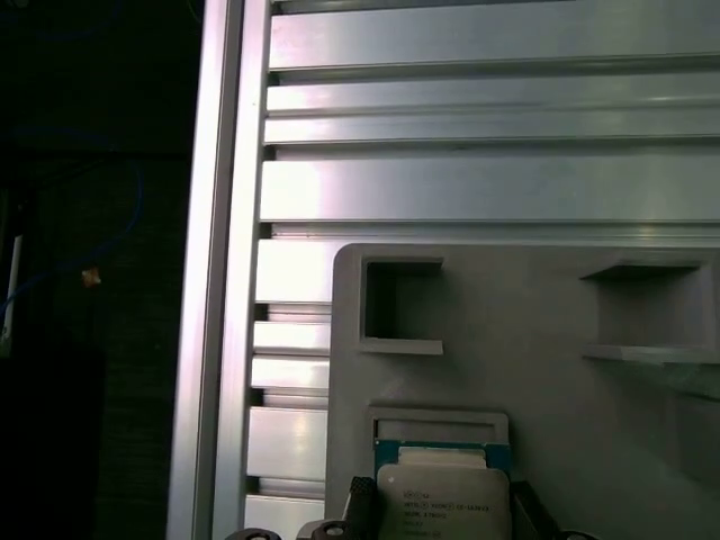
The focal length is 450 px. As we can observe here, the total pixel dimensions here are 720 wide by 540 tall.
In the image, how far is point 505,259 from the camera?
19.8cm

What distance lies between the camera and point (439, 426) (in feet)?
0.609

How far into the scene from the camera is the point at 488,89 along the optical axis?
0.683ft

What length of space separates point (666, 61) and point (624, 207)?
0.073 m

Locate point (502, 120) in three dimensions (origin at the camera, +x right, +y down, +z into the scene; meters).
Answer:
(0.066, -0.073, 0.207)

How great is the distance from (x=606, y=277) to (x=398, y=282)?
3.55 inches

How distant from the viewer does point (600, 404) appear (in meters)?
0.193

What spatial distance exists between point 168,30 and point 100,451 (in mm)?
1103

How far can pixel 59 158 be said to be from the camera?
116.5cm

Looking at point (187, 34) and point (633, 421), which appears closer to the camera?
point (633, 421)

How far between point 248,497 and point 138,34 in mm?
1351

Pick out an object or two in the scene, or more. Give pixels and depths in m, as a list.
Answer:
- grey fixture (541, 338): 0.196 m

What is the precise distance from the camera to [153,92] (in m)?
1.169

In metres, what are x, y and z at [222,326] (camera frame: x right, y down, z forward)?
(-0.065, 0.024, 0.210)

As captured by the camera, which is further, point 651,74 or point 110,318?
point 110,318

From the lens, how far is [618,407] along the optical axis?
193mm

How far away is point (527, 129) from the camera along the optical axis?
0.677 ft
